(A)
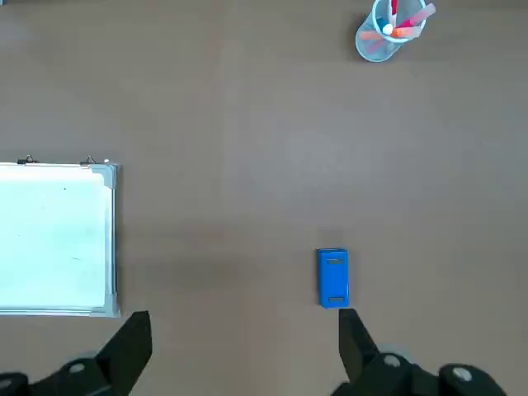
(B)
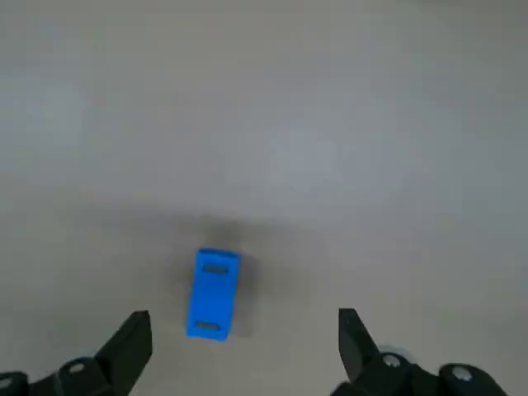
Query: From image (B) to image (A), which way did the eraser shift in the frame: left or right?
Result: right
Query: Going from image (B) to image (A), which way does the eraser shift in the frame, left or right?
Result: right
